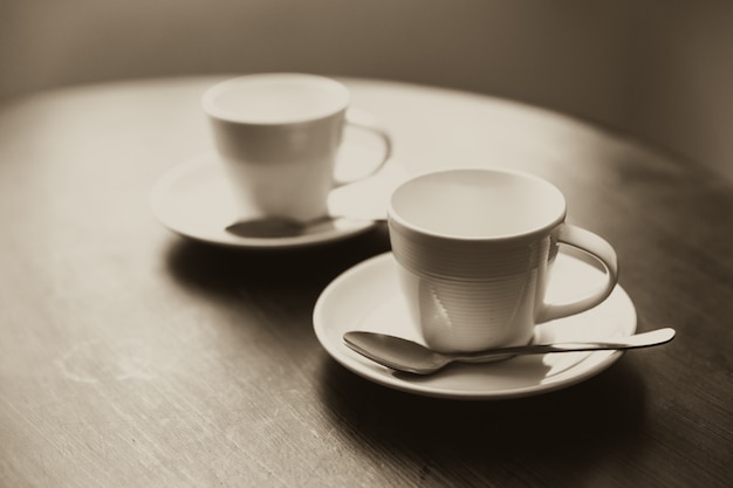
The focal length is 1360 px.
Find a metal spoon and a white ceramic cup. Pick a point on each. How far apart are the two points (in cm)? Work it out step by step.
Metal spoon: pixel (437, 361), depth: about 58.5 cm
White ceramic cup: pixel (486, 255), depth: about 56.3 cm
Gap across the image: about 4.9 cm
Depth gap = 58.5 - 56.3 = 2.2 cm
Distance = sqrt(gap across the image^2 + depth gap^2) = sqrt(4.9^2 + 2.2^2) = 5.4 cm
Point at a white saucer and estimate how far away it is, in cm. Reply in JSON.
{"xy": [468, 382], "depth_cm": 57.6}
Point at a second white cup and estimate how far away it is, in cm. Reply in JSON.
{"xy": [283, 141], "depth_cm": 70.5}
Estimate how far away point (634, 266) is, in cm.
68.7
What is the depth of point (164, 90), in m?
0.967
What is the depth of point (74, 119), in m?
0.913
